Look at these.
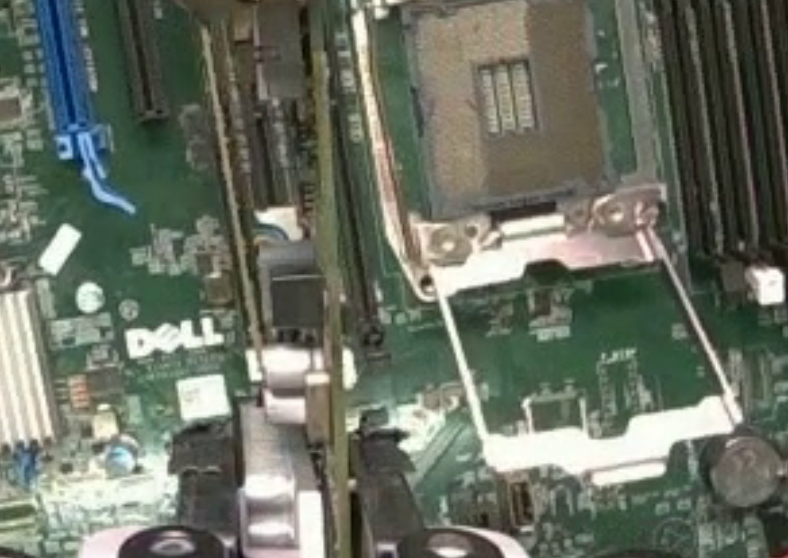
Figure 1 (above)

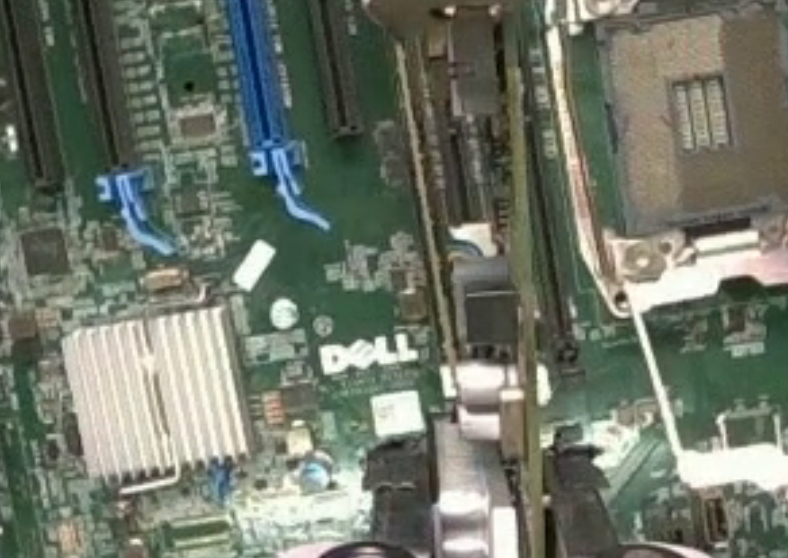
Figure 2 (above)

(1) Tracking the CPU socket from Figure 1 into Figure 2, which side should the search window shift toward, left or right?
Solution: right
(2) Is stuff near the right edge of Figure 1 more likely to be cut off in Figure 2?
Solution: yes
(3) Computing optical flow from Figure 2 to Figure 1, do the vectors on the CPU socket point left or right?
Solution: left
